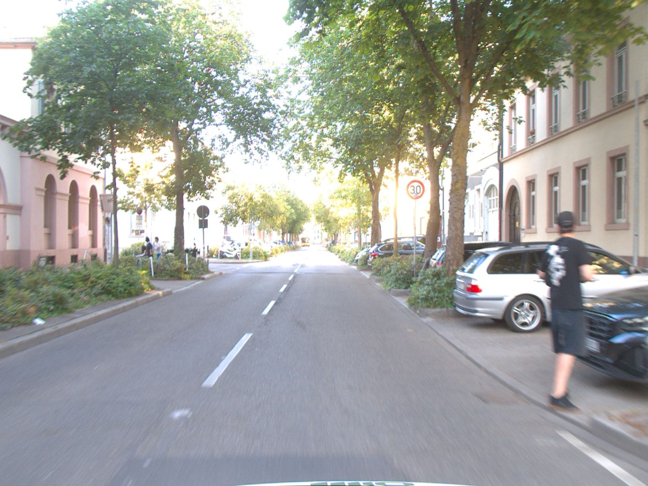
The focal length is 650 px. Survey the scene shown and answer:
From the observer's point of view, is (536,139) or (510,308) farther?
(536,139)

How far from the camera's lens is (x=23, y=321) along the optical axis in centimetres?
1115

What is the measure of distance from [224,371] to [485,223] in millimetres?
28438

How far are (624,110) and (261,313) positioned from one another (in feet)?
39.3

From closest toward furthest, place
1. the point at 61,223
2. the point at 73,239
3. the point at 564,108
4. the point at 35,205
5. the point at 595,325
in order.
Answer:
the point at 595,325
the point at 564,108
the point at 35,205
the point at 61,223
the point at 73,239

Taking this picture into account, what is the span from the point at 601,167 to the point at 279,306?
1132cm

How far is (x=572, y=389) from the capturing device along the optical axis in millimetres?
6658

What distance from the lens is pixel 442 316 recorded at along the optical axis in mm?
13217

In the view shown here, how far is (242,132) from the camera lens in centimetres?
2977

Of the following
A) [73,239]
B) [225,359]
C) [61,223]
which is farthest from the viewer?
[73,239]

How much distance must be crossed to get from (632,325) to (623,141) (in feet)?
46.1

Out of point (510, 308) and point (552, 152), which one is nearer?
point (510, 308)

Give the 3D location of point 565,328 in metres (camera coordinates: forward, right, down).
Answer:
(6.33, 2.34, 0.79)

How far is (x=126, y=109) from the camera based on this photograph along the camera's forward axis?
18.8 m

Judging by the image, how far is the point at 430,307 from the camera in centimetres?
1364

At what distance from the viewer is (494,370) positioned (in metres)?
8.31

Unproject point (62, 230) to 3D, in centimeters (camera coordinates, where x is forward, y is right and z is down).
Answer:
(2897, -1155, -54)

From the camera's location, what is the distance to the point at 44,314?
40.6 ft

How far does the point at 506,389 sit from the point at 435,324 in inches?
207

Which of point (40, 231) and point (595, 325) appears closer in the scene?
point (595, 325)

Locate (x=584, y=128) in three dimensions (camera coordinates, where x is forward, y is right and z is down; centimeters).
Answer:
(2153, 861, -361)

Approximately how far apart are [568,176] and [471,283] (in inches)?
530

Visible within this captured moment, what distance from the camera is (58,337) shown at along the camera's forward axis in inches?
434
